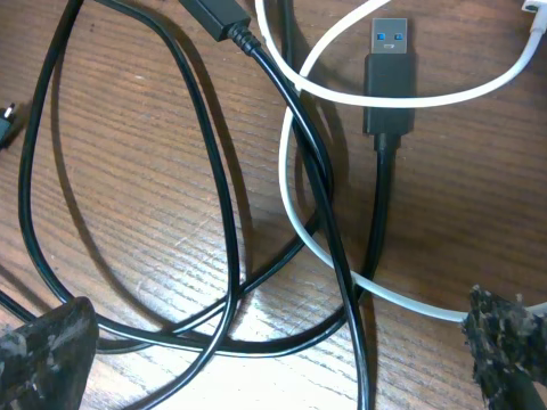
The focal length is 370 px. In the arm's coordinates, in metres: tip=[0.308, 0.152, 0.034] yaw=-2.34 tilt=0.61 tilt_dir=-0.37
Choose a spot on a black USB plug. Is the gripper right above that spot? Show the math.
Black USB plug: at (390, 78)
Going straight down, the gripper lands at: (306, 312)
Offset right in the image ≈ 0.032 m
Offset up in the image ≈ 0.082 m
Image right, in the arm's axes = (cos(yaw), sin(yaw)) = (cos(-2.34), sin(-2.34)) = (-0.696, -0.718)
Image up, in the arm's axes = (-sin(yaw), cos(yaw)) = (0.718, -0.696)
Move = offset right · image right + offset up · image up = 0.032 · (-0.696, -0.718) + 0.082 · (0.718, -0.696) = (0.037, -0.080) m
Goal = tip + move = (0.308, 0.152) + (0.037, -0.080) = (0.345, 0.072) m
Distance to move = √(0.037² + (-0.080)²) = 0.088 m
Lined up (within 0.02 m)? 0.088 ≥ 0.02, so no
